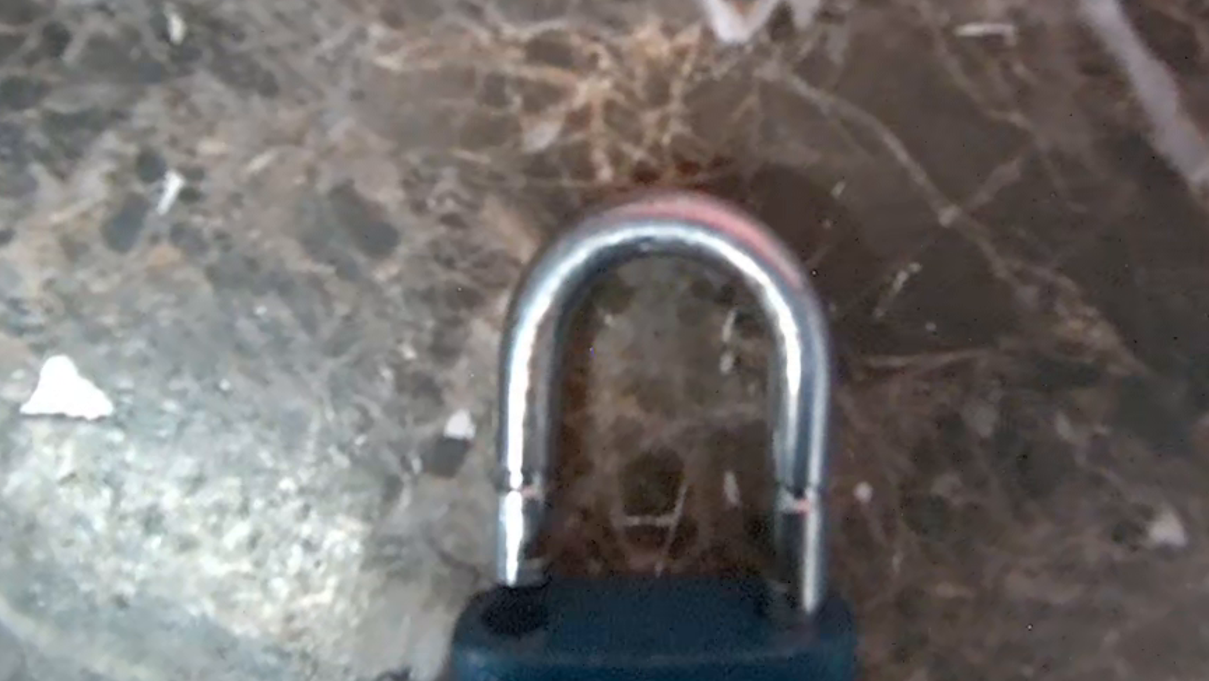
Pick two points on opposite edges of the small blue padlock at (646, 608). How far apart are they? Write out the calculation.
Actual size ≈ 3.5 cm
Edge pixels: (466, 608), (847, 608)
Size in pixels = 847 − 466 = 381 px
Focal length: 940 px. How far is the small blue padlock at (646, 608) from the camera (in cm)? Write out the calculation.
Distance from the camera = focal length × actual size ÷ size in pixels = 940 × 3.5 ÷ 381 = 8.6 cm
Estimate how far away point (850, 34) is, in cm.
9.0
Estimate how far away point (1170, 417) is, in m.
0.095
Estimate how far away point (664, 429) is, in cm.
9.4
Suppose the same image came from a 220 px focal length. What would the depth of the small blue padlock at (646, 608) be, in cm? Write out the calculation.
Distance from the camera = focal length × actual size ÷ size in pixels = 220 × 3.5 ÷ 381 = 2.0 cm
